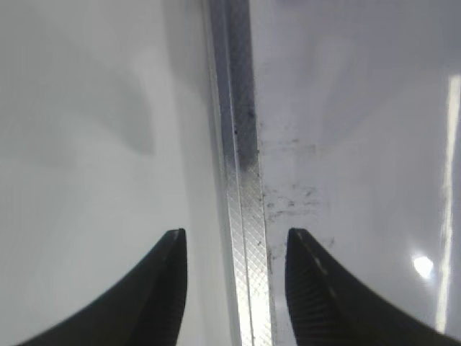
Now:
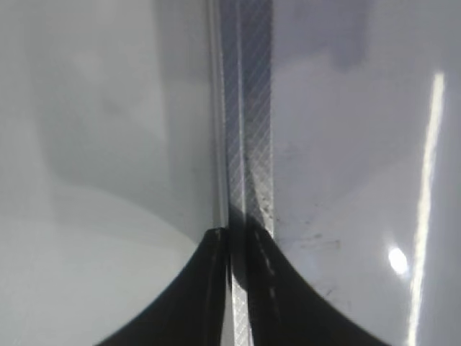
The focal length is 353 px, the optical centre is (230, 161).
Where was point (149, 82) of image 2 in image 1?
[155, 10]
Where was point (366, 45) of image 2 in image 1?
out of view
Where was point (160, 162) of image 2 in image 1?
[166, 78]
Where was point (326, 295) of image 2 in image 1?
[305, 196]
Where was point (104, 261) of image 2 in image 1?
[123, 161]
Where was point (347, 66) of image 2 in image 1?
out of view
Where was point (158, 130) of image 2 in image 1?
[163, 50]
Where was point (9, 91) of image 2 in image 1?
[51, 16]
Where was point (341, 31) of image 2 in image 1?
out of view
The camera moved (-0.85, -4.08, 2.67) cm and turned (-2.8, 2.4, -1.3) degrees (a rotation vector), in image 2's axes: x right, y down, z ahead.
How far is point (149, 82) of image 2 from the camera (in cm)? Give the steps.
Match in image 1: (155, 10)
Lens distortion: small
With the camera's turn undone = (155, 10) rotated by (2.8, -2.4, 1.3) degrees = (141, -14)
Parallax in y = -14 - 82 = -96 px
Pixels from centre = -14 - 161 = -175 px
Depth = (focal length * move down - pixels from centre * move ahead) / parallax = (353 * (-4.08) - (-175) * 2.67) / (-96) = (-1440.24 - (-467.25)) / (-96) = -972.99 / (-96) = 10.1 cm
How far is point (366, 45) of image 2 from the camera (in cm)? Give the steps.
Match in image 1: out of view, so can't triangulate
Depth ~ 10.6 cm
